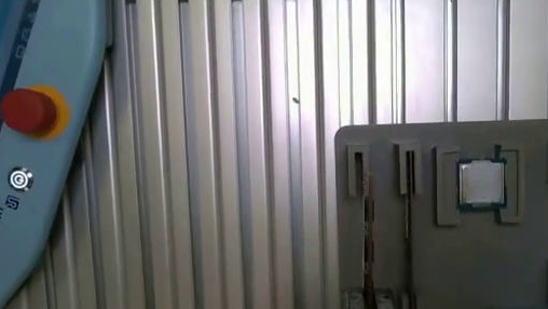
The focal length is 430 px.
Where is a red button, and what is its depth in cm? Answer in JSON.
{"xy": [27, 109], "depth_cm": 27.1}
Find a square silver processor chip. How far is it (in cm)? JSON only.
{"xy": [482, 176], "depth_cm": 30.5}
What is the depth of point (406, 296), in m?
0.32
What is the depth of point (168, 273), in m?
0.34
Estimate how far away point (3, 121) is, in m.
0.29
